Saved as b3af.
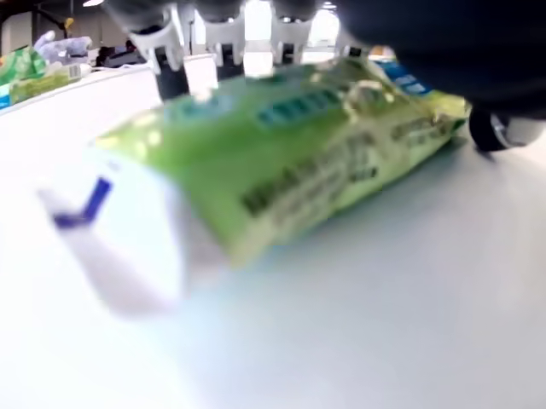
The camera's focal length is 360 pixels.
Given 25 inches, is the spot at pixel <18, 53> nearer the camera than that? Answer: yep
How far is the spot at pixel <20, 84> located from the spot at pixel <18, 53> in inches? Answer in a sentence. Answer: The vector from the spot at pixel <20, 84> to the spot at pixel <18, 53> has a length of 4.7 inches.
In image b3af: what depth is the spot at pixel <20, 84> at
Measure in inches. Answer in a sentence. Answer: The distance from the camera to the spot at pixel <20, 84> is 13.9 inches.
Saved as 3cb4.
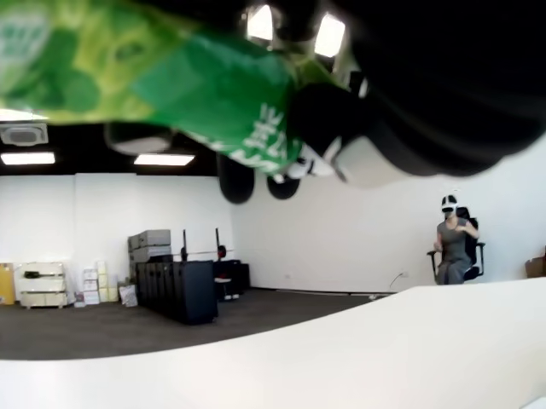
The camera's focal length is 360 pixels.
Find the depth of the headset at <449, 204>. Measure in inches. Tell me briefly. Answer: The headset at <449, 204> is at a depth of 135.5 inches.
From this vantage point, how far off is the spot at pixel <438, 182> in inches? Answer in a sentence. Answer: The camera sees the spot at pixel <438, 182> at a depth of 144.4 inches.
